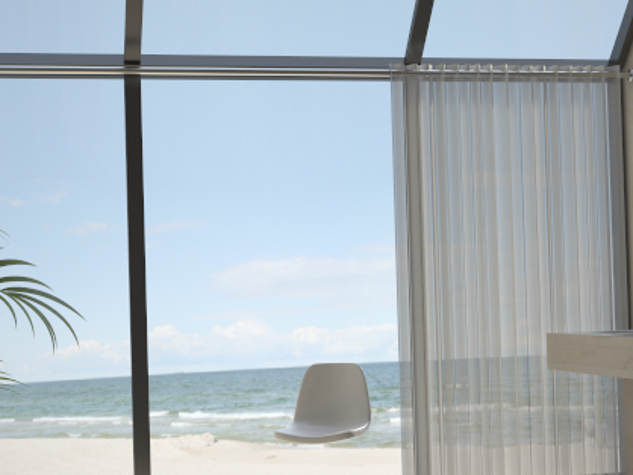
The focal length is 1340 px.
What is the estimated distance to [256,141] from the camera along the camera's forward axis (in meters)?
16.8

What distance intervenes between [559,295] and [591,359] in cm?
70

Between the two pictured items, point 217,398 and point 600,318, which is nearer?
point 600,318

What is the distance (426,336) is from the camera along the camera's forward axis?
6.53 meters

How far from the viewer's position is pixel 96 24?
1659cm

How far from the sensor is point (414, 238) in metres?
6.52

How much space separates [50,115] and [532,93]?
10714mm

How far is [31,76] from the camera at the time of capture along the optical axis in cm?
628

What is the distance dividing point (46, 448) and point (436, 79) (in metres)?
10.9

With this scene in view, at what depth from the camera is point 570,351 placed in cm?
624

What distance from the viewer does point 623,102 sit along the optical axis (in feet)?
22.5

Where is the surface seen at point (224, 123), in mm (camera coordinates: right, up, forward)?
(-1142, 1424, 16776)

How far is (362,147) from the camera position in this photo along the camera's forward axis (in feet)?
55.3

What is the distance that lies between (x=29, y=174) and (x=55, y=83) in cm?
116

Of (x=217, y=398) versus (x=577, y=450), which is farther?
(x=217, y=398)

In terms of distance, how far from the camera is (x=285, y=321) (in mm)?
16713

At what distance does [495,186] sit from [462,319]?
0.67 m

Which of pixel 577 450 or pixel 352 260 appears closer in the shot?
pixel 577 450

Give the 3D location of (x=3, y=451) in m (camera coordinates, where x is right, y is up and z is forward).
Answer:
(-3.74, -2.57, 16.03)

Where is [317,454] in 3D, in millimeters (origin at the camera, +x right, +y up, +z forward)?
(10, -2711, 16656)

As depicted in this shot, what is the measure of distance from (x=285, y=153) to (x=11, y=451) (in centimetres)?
494
